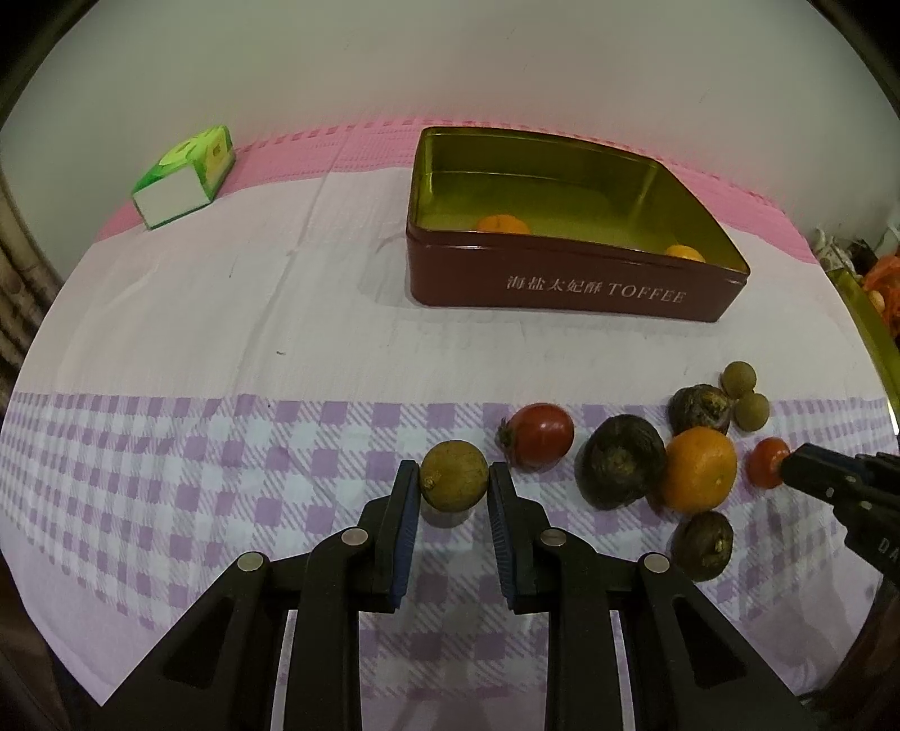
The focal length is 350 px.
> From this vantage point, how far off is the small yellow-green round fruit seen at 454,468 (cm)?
11.1cm
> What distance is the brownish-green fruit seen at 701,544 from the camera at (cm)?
11.1cm
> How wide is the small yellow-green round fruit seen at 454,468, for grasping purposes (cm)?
2.3cm
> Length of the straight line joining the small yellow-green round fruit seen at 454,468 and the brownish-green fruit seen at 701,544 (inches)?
4.7in
